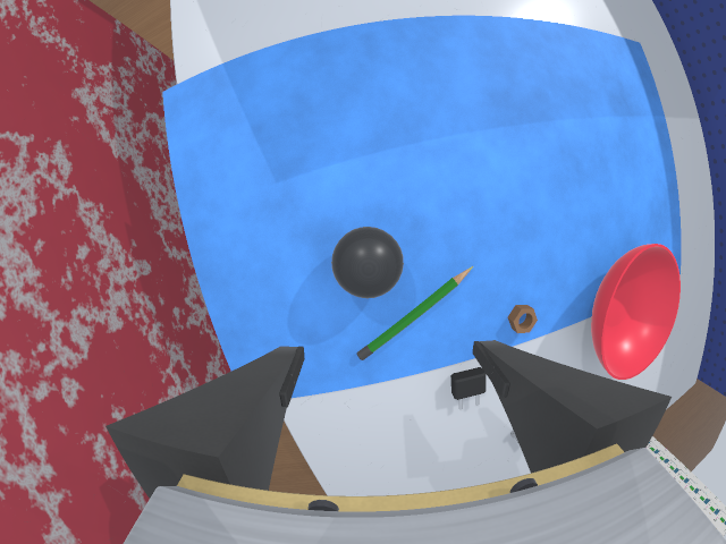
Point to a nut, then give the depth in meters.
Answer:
[528, 320], 0.276 meters

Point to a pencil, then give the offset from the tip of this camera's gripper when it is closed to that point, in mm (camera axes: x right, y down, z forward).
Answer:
(412,315), offset (34, 9, 154)

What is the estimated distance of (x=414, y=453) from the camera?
315 millimetres

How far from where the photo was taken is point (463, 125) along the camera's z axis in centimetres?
24.4

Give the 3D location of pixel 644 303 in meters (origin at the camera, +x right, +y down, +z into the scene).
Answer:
(0.365, 0.040, 0.269)

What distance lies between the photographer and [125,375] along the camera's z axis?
1.048ft

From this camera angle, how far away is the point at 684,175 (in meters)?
0.248

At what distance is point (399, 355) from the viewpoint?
286 mm

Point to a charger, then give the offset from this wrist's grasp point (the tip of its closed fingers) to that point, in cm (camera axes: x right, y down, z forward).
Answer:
(469, 384), offset (9.6, 8.3, 16.3)

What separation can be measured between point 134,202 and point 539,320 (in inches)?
25.25

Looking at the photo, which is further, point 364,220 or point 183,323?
point 183,323

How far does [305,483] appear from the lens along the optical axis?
1.377 m

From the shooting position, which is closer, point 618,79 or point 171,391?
point 618,79

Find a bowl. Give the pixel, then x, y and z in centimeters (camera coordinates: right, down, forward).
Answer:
[635,309], at (35.4, 4.9, 27.7)

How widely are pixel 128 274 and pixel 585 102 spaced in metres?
0.672

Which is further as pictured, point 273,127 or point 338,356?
point 338,356

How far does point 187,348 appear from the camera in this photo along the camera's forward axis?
0.494 metres

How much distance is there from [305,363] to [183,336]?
1.150 feet

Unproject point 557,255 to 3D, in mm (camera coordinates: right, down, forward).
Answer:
(202, -17, 268)

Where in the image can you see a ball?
[368, 262]

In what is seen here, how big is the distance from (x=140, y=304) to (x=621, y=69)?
2.561 ft

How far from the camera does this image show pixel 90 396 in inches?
9.61
